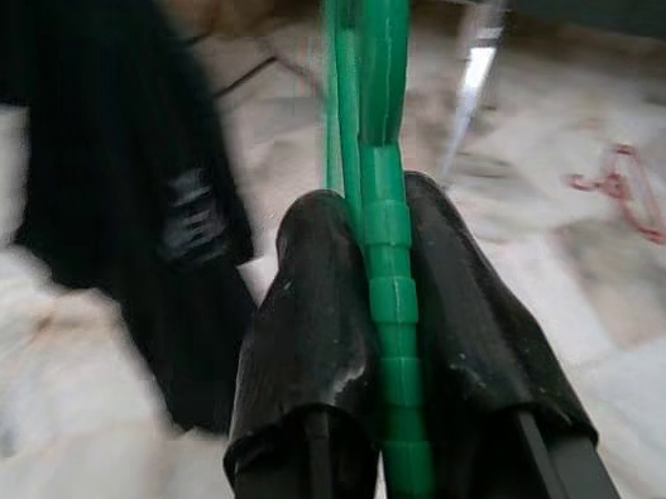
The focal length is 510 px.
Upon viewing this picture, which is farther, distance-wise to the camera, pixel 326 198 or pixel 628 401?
pixel 628 401

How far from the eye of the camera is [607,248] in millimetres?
1099

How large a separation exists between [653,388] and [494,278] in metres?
0.982

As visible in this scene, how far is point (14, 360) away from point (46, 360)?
58 millimetres

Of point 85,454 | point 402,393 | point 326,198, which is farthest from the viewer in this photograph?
point 85,454

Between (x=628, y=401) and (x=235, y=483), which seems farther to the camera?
(x=628, y=401)

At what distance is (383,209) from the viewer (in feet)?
0.230

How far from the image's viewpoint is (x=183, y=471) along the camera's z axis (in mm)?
790

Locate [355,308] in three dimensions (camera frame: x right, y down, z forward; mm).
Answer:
(3, 7, 61)

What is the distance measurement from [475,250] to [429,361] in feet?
0.060

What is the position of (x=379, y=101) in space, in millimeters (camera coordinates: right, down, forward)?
(6, -21, 71)

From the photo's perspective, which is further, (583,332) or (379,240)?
(583,332)

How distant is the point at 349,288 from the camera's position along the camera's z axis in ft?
0.207

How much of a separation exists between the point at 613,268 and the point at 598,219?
153mm

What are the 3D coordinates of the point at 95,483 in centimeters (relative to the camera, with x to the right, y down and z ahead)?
(-37.0, 36.4, 77.6)

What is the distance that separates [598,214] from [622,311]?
0.942 feet

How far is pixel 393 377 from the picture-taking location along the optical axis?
61mm

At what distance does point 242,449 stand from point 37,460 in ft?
3.003

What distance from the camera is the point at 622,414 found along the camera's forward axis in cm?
84.0

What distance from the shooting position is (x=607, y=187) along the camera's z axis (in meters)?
1.243

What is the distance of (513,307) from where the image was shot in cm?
6.3

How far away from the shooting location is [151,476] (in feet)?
2.572

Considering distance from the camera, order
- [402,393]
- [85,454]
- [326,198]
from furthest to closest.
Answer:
[85,454]
[326,198]
[402,393]
